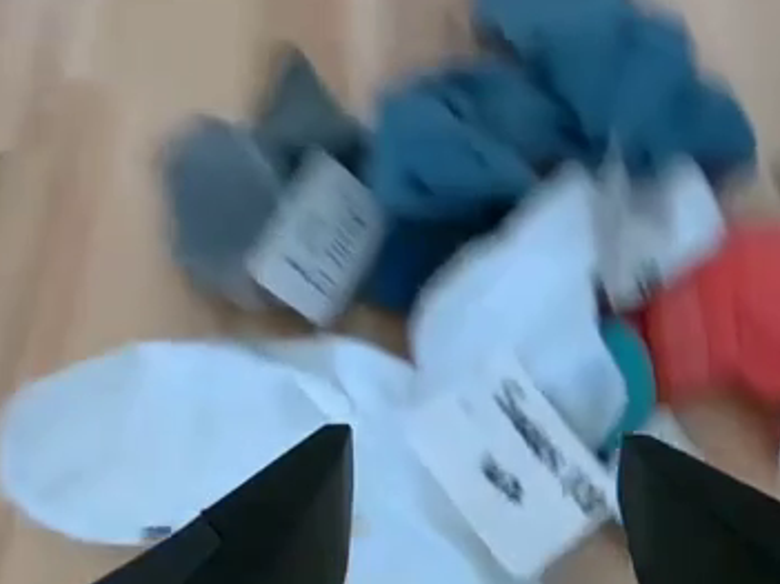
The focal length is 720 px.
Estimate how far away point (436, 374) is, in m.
0.203
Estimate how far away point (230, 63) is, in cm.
32.4
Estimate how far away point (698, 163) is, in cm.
26.0
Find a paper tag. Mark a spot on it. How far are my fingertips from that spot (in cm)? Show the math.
Where the fingertips would meet: at (495, 462), depth: about 10.9 cm
Paper tag: at (318, 245), depth: about 24.3 cm
Forward = object depth - fingertip depth = 24.3 - 10.9 = 13.4 cm
Right of the fingertips: about -4.6 cm
Down from the fingertips: about -5.0 cm
Distance = sqrt(forward^2 + right^2 + down^2) = sqrt(13.4^2 + (-4.6)^2 + (-5.0)^2) = 15.0 cm
